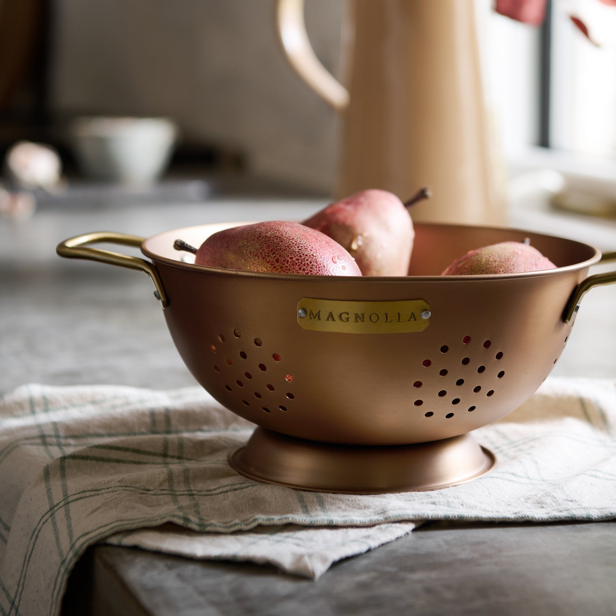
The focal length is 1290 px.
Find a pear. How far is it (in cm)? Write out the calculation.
Location: (273, 250)
Edge pixels: (174, 244), (353, 259)
Apparent size = √((353 - 174)² + (259 - 244)²) = 180 px
Physical size ≈ 9.4 cm
Distance from the camera = focal length × physical size / apparent size = 1290 × 9.4 / 180 = 67.4 cm
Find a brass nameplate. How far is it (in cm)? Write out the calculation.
Location: (363, 316)
Edge pixels: (297, 315), (428, 317)
Apparent size = √((428 - 297)² + (317 - 315)²) = 131 px
Physical size ≈ 6.5 cm
Distance from the camera = focal length × physical size / apparent size = 1290 × 6.5 / 131 = 64.0 cm
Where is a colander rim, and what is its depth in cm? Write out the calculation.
Location: (377, 279)
Edge pixels: (143, 251), (596, 260)
Apparent size = √((596 - 143)² + (260 - 251)²) = 453 px
Physical size ≈ 22.5 cm
Distance from the camera = focal length × physical size / apparent size = 1290 × 22.5 / 453 = 64.1 cm
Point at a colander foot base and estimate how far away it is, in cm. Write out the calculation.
Location: (360, 464)
Edge pixels: (228, 460), (495, 464)
Apparent size = √((495 - 228)² + (464 - 460)²) = 267 px
Physical size ≈ 14.6 cm
Distance from the camera = focal length × physical size / apparent size = 1290 × 14.6 / 267 = 70.5 cm
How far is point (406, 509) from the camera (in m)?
0.678
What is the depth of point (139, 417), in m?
0.829
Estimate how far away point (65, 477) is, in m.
0.731
